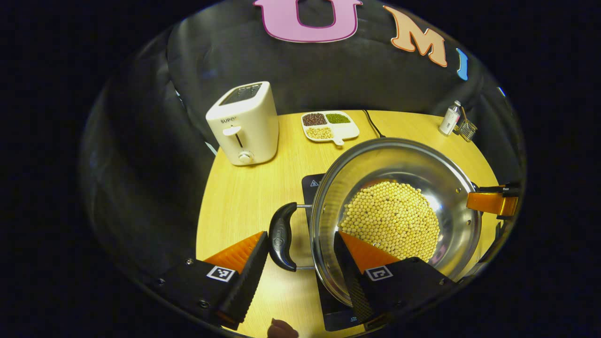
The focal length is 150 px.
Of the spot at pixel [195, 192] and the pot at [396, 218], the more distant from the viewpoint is the spot at pixel [195, 192].
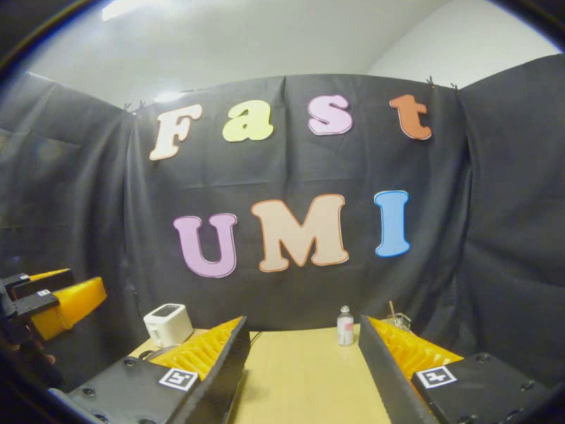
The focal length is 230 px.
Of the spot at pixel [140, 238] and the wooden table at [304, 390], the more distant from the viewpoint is the spot at pixel [140, 238].
